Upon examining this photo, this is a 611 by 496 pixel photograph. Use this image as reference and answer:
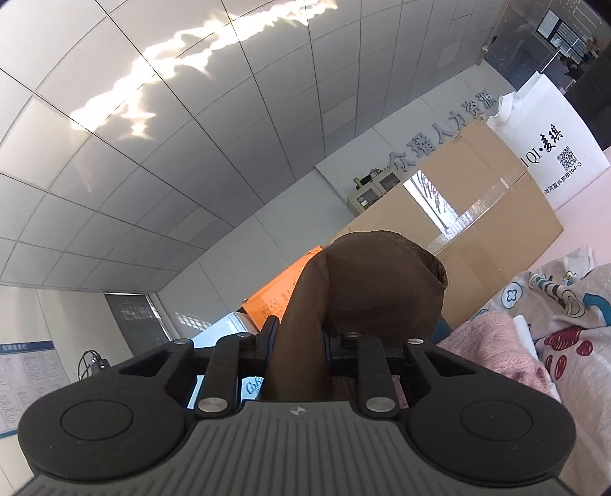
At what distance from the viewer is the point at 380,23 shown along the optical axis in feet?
6.86

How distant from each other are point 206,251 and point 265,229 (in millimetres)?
1045

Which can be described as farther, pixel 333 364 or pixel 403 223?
pixel 403 223

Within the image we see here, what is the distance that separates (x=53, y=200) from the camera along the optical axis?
1620mm

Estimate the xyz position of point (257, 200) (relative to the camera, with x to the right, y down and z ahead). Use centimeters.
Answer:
(-56.2, -79.0, 415.5)

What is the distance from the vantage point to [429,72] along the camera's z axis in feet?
11.42

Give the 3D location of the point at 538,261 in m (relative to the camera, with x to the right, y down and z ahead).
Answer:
(0.441, 0.013, 0.377)

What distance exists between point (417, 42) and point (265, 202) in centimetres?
326.0

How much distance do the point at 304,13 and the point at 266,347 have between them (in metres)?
2.45

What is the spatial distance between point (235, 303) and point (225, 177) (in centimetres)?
193.6

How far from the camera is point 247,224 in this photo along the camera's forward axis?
4407 mm

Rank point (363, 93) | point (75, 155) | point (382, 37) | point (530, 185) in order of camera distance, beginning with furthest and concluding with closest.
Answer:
1. point (363, 93)
2. point (382, 37)
3. point (75, 155)
4. point (530, 185)

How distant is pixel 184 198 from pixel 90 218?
1.09 m

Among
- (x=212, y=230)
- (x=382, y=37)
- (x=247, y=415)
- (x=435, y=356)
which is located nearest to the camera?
(x=247, y=415)

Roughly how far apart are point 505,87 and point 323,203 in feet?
15.17

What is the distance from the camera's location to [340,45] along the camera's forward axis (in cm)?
217.5

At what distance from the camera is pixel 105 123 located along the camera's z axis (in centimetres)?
148.9

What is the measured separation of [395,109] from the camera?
411.5cm

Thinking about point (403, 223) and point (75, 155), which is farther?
point (75, 155)

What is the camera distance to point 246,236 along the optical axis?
4371mm

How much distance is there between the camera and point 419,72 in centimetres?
336.3

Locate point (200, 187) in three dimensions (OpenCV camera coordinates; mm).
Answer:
(-1039, -734, 2961)

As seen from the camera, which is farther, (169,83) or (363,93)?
(363,93)
